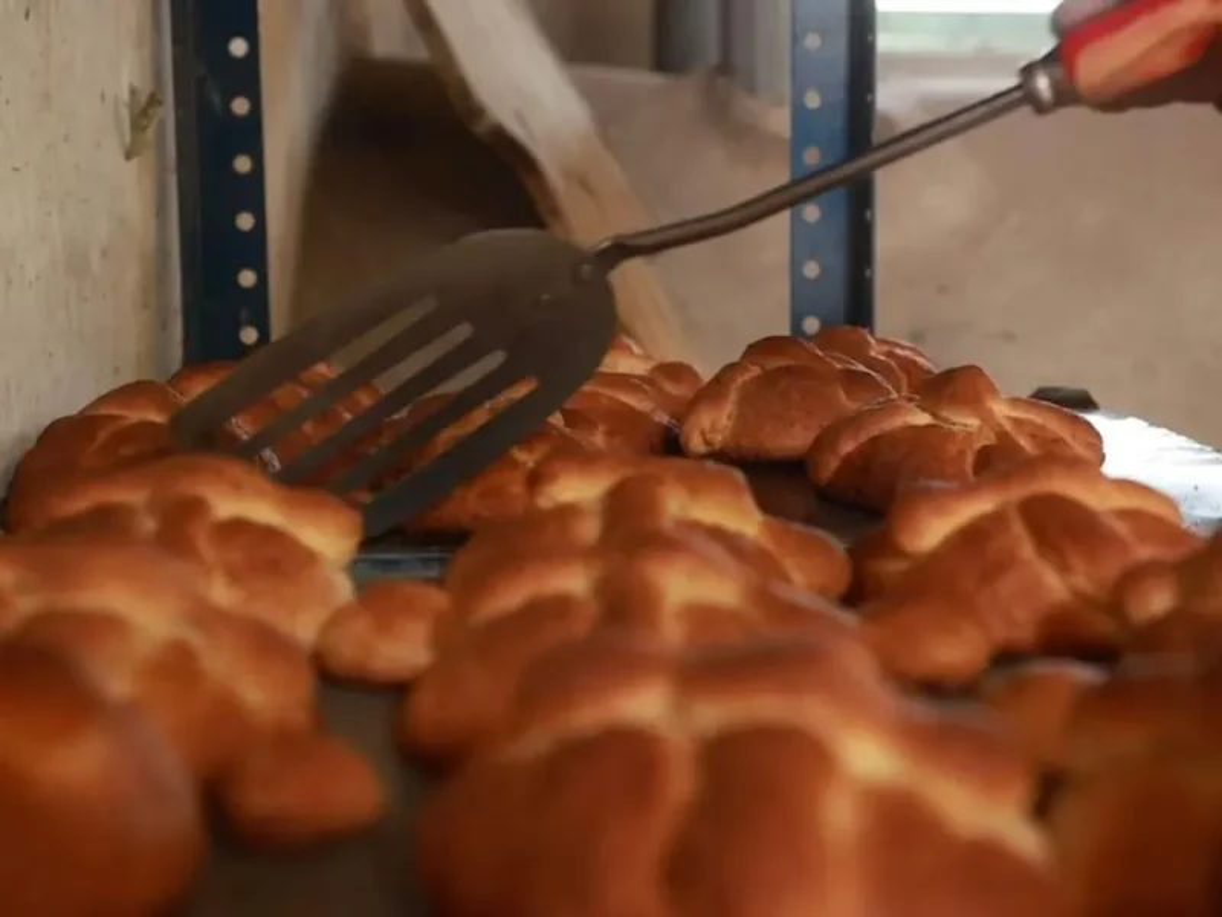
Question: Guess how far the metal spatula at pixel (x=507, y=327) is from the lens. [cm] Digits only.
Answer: 60.9

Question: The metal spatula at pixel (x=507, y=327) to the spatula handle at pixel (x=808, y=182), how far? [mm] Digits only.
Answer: 97

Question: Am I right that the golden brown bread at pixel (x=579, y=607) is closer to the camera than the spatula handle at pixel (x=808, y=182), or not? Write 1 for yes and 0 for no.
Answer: 1

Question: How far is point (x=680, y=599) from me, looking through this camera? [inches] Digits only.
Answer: 18.8

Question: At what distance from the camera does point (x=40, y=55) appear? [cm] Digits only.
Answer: 63.0

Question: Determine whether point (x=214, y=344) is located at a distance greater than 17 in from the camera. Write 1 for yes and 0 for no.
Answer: 1

